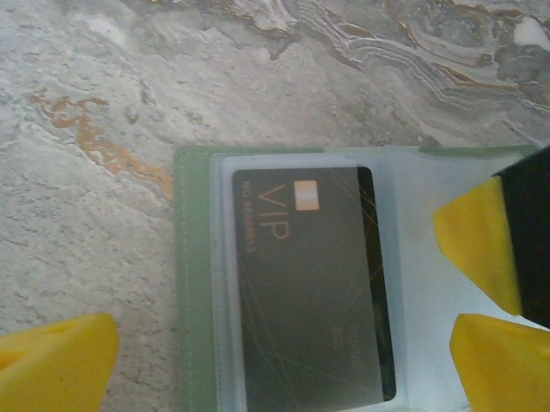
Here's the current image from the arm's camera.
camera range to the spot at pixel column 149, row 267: 12.2cm
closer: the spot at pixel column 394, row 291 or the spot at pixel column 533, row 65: The spot at pixel column 394, row 291
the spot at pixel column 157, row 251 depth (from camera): 12.3cm
